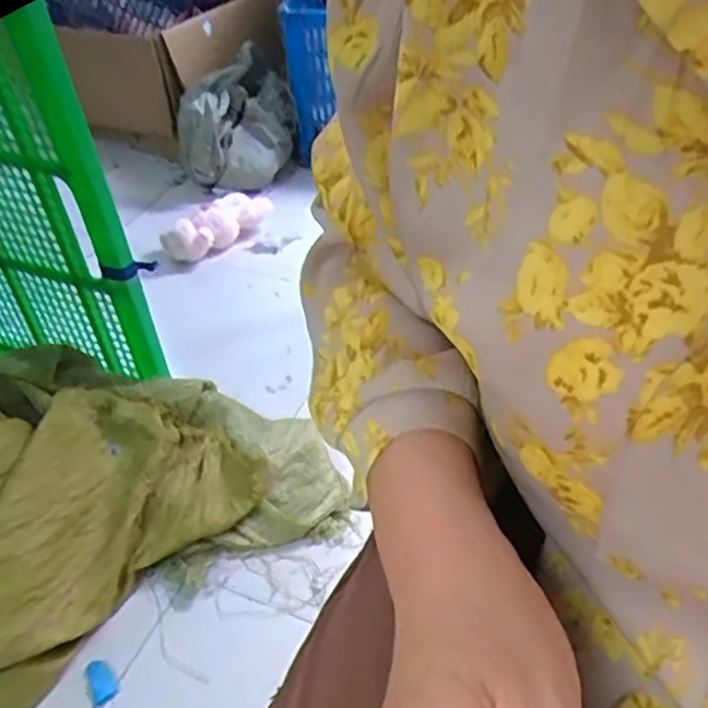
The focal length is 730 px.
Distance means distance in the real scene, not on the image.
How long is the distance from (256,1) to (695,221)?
1.67m

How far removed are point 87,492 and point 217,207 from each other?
0.75 meters

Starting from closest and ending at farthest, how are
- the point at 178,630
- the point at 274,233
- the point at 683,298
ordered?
1. the point at 683,298
2. the point at 178,630
3. the point at 274,233

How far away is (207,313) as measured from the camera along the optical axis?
1333mm

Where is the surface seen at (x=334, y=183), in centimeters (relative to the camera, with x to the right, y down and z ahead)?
(-0.9, -8.3, 35.1)

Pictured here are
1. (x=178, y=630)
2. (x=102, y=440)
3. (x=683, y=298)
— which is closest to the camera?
(x=683, y=298)

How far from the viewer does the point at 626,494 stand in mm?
217

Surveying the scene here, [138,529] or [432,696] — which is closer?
[432,696]

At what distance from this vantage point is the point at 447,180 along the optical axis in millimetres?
256

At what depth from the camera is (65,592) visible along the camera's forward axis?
2.854ft

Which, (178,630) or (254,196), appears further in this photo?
(254,196)

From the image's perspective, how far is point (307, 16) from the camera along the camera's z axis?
159.7 centimetres

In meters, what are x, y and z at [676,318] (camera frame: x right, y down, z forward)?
(0.092, -0.010, 0.206)

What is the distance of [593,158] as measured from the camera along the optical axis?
8.25 inches

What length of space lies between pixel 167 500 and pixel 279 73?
1111mm

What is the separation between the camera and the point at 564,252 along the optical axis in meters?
0.22

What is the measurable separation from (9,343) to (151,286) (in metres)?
0.26

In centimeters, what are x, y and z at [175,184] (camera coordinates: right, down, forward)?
(-42.0, -40.0, 170.7)

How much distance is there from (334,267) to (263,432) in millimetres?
674

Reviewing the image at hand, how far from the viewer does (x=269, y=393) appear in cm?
119.6

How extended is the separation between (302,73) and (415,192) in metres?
1.46

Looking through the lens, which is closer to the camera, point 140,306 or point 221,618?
point 221,618

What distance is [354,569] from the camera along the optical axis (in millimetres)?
409
